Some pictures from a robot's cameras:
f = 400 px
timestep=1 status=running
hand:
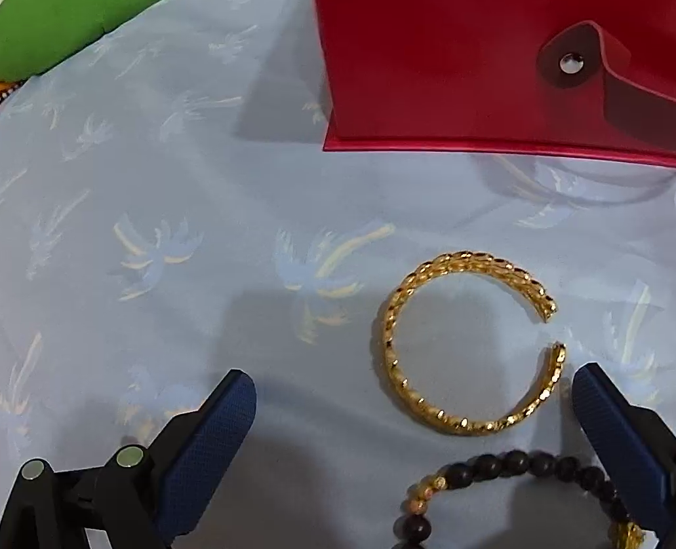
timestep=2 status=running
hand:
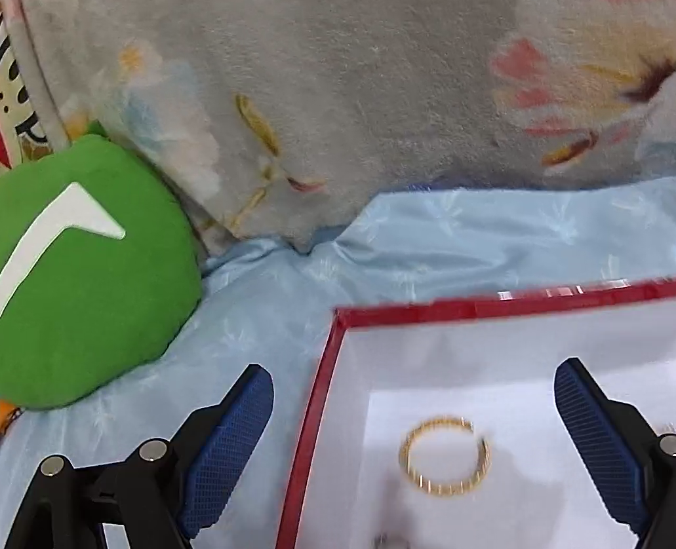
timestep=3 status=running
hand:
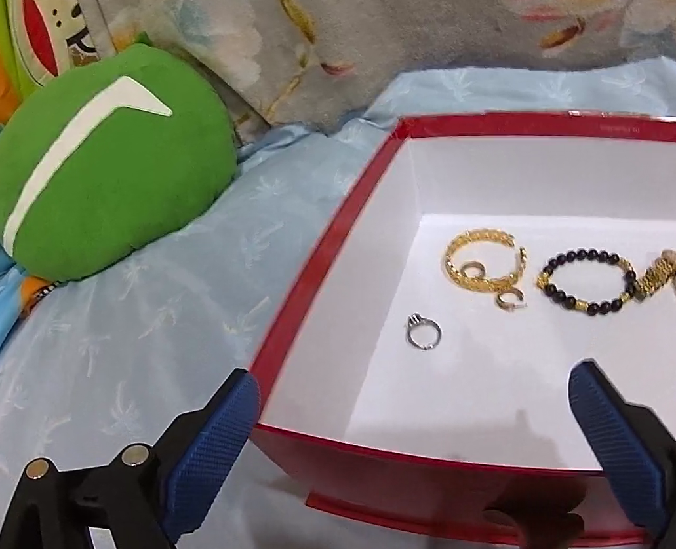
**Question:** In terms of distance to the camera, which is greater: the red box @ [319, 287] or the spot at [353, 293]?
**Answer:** The spot at [353, 293].

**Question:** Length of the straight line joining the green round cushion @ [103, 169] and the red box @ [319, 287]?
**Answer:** Approximately 356 mm.

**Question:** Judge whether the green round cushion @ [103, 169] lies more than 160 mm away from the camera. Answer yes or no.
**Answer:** Yes.

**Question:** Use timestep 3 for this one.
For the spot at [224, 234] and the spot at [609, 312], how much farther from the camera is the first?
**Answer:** Approximately 169 mm.

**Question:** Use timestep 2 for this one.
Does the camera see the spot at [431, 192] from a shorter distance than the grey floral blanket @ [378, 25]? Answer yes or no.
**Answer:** No.

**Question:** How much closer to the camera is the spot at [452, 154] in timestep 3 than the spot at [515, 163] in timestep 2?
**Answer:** 45 mm.

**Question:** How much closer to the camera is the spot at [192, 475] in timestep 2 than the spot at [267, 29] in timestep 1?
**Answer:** 177 mm.

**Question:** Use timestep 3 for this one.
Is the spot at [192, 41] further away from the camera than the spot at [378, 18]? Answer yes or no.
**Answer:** Yes.

